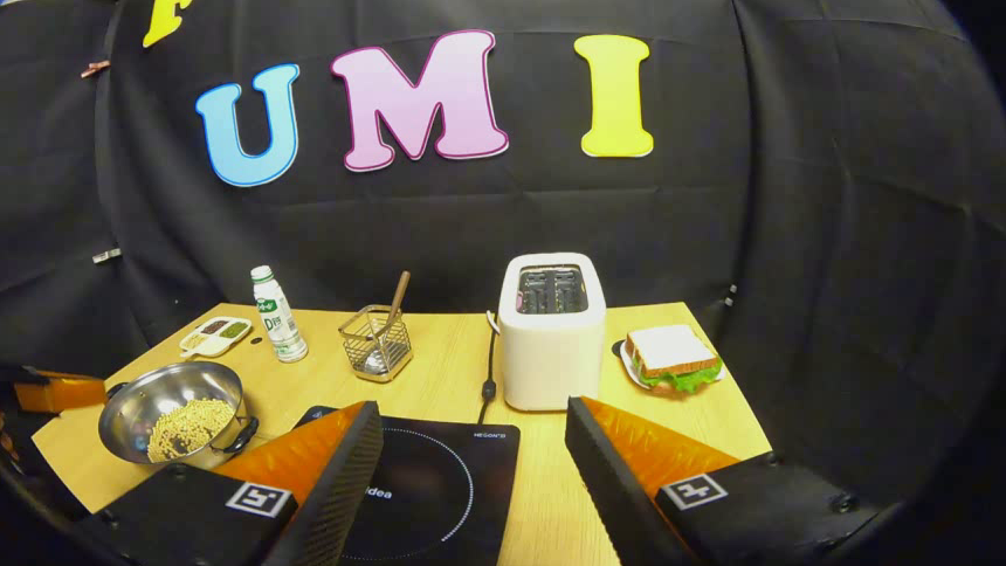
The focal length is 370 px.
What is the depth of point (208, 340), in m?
0.66
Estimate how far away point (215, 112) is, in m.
0.75
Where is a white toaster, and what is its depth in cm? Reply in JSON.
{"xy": [550, 330], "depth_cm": 36.8}
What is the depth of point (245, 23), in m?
0.68
